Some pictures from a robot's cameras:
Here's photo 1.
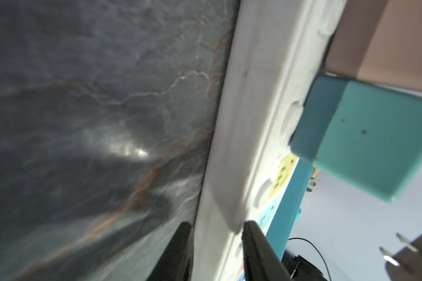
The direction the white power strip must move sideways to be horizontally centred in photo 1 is left.
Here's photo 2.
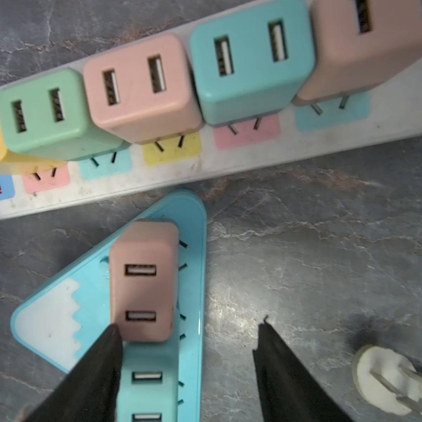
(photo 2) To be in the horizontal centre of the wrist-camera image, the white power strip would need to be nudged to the left.
